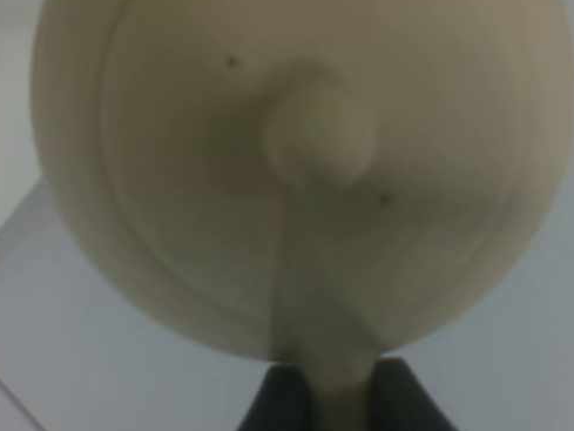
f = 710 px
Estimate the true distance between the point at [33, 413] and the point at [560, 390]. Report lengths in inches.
10.6 in
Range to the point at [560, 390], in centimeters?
33.0 cm
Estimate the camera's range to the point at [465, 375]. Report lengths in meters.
0.361 m
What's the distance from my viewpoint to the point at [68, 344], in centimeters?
39.3 cm
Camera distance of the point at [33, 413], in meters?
0.391 m
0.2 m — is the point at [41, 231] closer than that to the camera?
No
